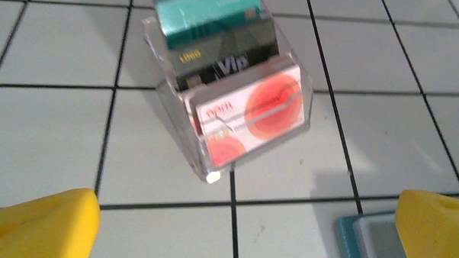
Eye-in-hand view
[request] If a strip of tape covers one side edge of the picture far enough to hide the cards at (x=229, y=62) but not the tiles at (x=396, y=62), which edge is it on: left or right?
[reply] left
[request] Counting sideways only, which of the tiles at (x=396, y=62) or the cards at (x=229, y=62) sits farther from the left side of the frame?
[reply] the tiles
